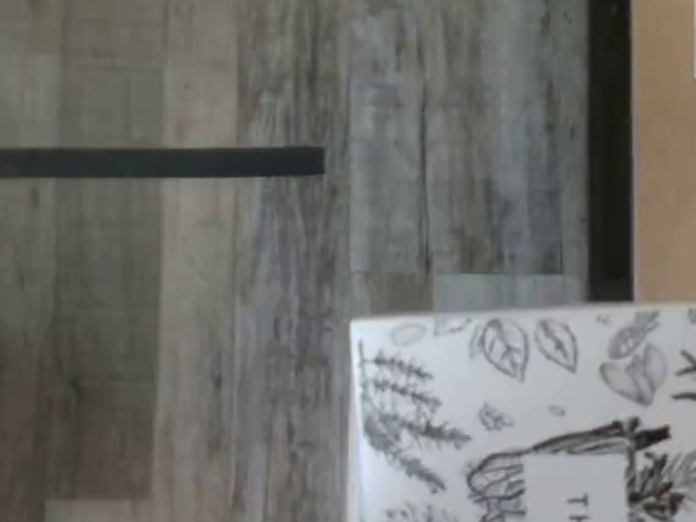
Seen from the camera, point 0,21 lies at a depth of 48.2 centimeters.
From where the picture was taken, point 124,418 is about 45.8 centimeters away.
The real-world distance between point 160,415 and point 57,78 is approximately 22.3 centimeters.
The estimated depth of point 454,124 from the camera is 48.1 centimeters.
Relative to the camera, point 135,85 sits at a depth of 47.9 centimeters.
